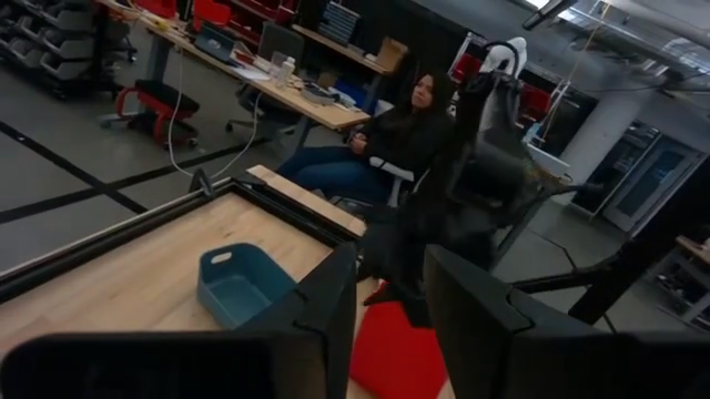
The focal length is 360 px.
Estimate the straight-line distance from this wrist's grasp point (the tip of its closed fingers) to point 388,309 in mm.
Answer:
523

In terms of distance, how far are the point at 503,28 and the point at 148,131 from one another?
13.003ft

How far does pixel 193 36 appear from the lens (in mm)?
1990

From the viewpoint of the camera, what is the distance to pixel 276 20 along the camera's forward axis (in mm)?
3992

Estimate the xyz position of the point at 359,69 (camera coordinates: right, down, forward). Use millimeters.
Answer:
(30, -1551, 4161)

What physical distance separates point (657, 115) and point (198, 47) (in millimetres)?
5169

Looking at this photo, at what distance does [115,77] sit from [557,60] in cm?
470.4

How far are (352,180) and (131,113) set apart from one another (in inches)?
72.05

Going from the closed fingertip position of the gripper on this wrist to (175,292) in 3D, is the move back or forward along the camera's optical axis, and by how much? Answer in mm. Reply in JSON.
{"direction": "forward", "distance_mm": 376}

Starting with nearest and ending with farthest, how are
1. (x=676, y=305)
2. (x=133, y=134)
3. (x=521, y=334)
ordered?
(x=521, y=334)
(x=133, y=134)
(x=676, y=305)

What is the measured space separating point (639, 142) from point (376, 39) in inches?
140.56

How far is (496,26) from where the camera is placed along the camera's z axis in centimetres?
423.5

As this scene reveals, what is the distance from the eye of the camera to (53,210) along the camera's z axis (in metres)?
1.634

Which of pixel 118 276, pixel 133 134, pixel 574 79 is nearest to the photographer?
pixel 118 276

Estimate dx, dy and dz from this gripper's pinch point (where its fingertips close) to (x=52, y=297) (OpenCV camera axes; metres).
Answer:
(-0.357, 0.089, 0.295)

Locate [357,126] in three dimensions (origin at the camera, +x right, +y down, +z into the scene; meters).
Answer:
(0.002, -0.463, 2.189)

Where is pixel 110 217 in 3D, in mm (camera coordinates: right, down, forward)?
(-1211, 73, 1745)

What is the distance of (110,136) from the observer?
2336 mm

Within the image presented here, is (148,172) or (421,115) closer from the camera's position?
(421,115)

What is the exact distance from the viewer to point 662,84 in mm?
4221

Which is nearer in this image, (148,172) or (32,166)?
(32,166)

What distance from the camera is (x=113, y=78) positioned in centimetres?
288.6

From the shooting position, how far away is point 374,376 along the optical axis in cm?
48.3

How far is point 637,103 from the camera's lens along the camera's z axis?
4275mm

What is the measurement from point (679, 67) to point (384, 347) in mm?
4956

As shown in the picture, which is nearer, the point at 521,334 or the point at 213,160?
the point at 521,334

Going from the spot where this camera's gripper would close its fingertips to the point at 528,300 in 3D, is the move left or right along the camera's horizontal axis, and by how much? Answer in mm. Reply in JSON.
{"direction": "right", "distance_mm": 23}
